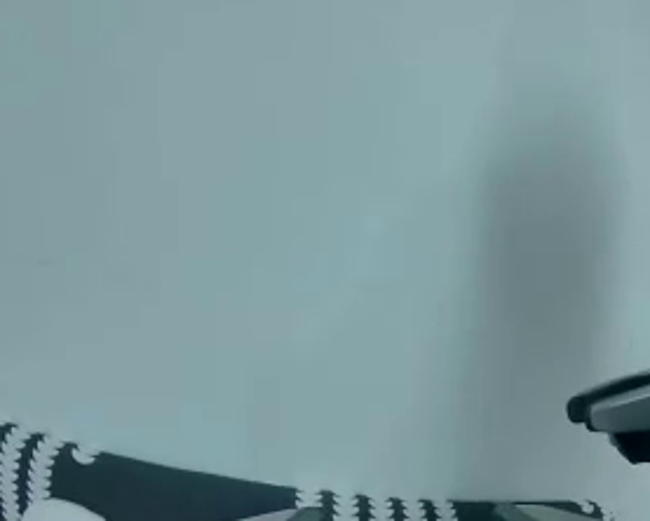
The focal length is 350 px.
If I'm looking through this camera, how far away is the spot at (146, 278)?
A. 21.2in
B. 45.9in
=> A.
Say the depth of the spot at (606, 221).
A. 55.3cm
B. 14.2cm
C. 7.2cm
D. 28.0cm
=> A.
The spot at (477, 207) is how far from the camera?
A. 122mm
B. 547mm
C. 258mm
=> B.
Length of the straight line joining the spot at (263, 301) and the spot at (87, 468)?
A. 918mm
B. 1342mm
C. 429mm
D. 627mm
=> C.
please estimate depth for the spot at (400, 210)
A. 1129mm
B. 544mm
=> B.
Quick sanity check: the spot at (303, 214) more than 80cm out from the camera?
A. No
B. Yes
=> A.
